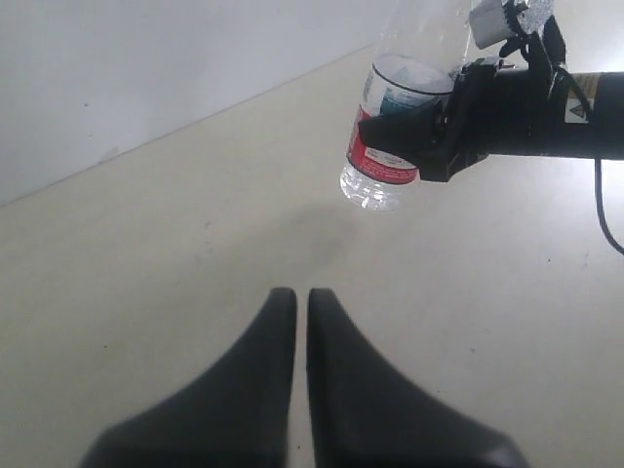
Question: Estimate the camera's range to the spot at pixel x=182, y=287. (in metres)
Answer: About 0.381 metres.

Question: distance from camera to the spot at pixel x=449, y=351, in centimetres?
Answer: It's 37.9 centimetres away.

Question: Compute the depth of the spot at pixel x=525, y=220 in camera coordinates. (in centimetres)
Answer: I'd say 49.7 centimetres.

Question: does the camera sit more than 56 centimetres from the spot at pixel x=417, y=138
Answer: no

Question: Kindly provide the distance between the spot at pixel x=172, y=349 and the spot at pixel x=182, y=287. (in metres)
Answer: Just about 0.053 metres.

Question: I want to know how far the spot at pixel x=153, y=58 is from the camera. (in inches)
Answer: Maybe 17.0 inches.

